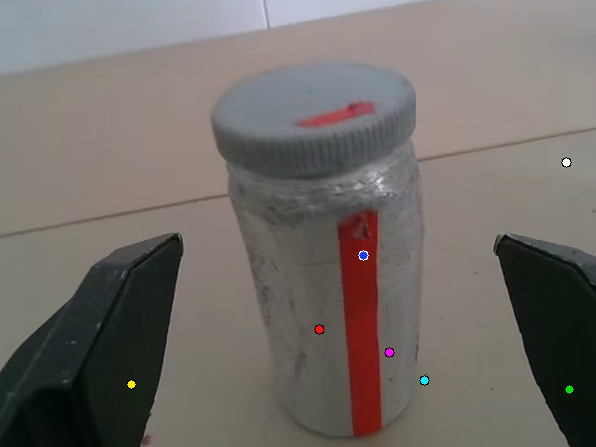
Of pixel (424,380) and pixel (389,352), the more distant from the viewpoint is pixel (424,380).
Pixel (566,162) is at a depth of 29 centimetres.
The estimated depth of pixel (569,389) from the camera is 8 centimetres.
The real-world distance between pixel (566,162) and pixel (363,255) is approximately 22 centimetres.
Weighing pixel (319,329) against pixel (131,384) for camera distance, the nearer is pixel (131,384).
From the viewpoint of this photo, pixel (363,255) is 12 centimetres away.
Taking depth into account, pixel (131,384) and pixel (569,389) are 7 centimetres apart.
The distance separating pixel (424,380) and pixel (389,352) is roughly 4 centimetres.
